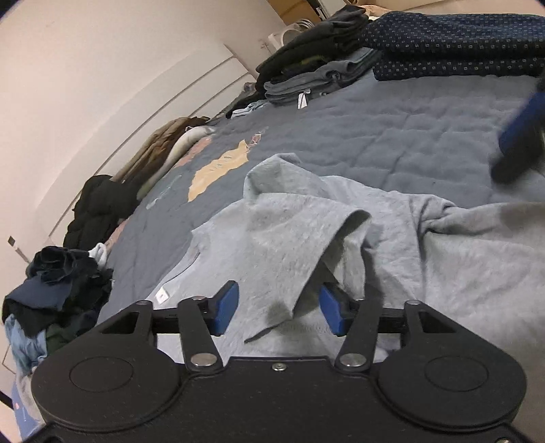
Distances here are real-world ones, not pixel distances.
Measured point to point, the point at column 293, row 184 and the point at column 449, row 114 are 210 millimetres apart.
The point at column 471, row 306 has a depth from the camera of 102 millimetres.
The range from the camera to the point at column 108, row 168 is 1250 millimetres.
The camera depth at the point at column 186, row 120 is 1287 millimetres.
The z-distance from the camera to the point at column 449, row 114 is 227 millimetres.
